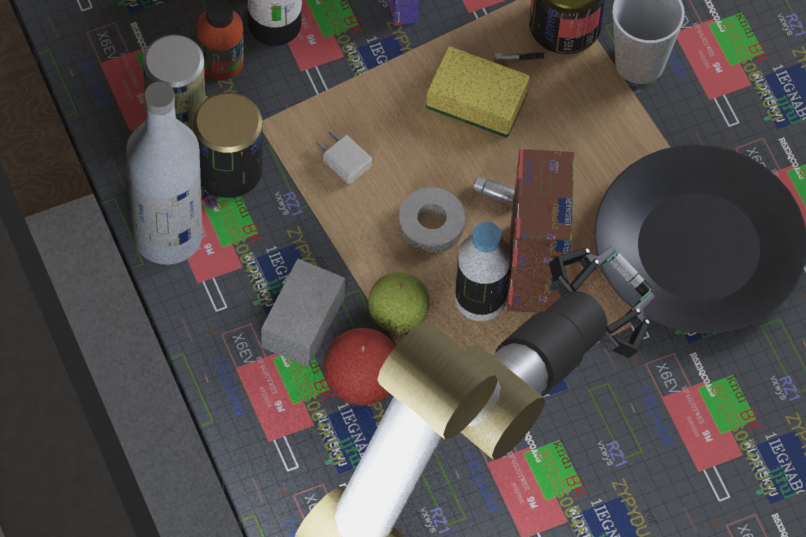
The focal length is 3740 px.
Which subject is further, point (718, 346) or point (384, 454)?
point (718, 346)

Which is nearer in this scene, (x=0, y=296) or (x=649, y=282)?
(x=0, y=296)

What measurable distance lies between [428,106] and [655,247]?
0.301 metres

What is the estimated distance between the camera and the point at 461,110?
162.18 inches

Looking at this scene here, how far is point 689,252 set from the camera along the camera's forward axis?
4.069 metres

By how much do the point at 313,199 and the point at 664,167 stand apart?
0.386 m

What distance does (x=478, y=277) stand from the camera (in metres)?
3.939

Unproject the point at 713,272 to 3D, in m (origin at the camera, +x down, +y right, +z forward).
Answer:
(0.004, 0.337, 4.059)

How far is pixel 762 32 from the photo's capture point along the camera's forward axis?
13.801 ft

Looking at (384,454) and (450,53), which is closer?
(384,454)

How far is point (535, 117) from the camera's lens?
13.604ft

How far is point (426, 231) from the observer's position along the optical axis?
13.303ft

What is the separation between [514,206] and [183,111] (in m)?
0.379

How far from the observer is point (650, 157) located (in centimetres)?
410.0

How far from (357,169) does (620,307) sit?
32.6 centimetres

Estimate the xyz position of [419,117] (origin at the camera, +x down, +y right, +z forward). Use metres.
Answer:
(-0.167, 0.018, 4.142)

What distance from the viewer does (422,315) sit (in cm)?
398.6
